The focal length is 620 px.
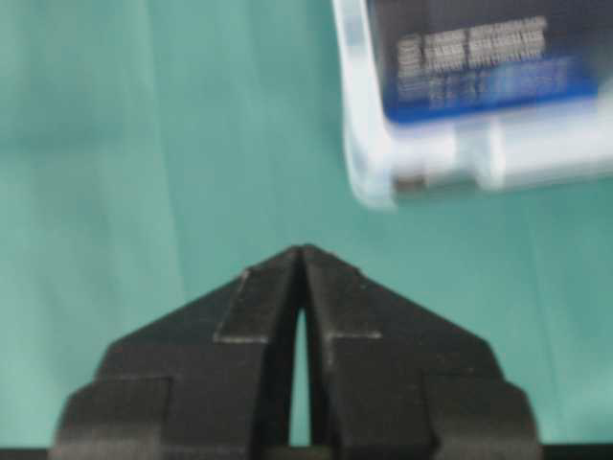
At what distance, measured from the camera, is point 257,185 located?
0.446 meters

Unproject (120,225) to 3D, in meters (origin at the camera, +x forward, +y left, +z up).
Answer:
(0.452, 0.133, 0.010)

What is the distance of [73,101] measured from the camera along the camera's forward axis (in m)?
0.460

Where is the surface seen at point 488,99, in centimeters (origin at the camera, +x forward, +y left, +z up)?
(38.0, -11.3, 8.5)

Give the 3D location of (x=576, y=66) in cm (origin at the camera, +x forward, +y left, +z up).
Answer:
(34.5, -15.1, 9.6)

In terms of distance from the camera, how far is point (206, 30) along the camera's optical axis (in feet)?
1.494

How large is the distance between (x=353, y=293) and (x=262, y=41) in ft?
1.234

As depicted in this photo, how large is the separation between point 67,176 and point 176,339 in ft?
1.321

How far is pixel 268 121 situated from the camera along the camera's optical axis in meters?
0.448

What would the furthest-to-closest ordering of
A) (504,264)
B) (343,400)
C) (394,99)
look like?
(504,264) → (394,99) → (343,400)

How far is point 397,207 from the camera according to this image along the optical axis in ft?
1.436

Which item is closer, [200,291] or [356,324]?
[356,324]

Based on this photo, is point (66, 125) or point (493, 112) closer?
point (493, 112)

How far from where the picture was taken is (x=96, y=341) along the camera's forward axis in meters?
0.446

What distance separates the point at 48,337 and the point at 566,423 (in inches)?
14.43

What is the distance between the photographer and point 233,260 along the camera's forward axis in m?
0.444

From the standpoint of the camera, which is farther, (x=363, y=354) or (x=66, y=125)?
(x=66, y=125)

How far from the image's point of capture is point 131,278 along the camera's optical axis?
44.8 centimetres

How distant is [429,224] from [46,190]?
0.279 metres

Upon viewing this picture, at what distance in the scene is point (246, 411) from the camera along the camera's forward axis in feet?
0.268

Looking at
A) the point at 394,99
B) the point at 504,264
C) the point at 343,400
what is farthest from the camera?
the point at 504,264

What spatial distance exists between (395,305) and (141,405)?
45mm

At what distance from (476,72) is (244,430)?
0.306 metres
